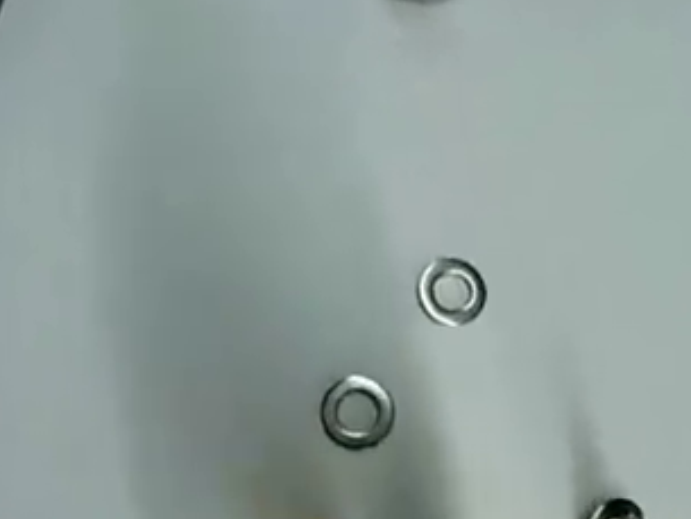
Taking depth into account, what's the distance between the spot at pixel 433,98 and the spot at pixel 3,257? 0.159 metres
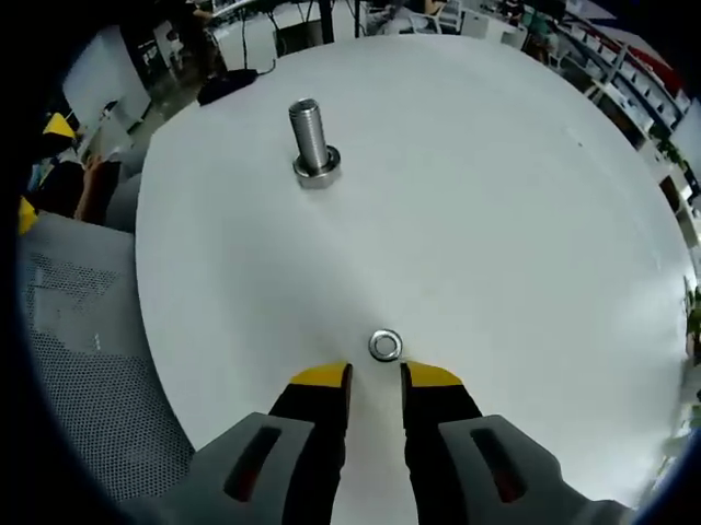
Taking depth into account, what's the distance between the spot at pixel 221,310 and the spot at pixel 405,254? 0.130 metres
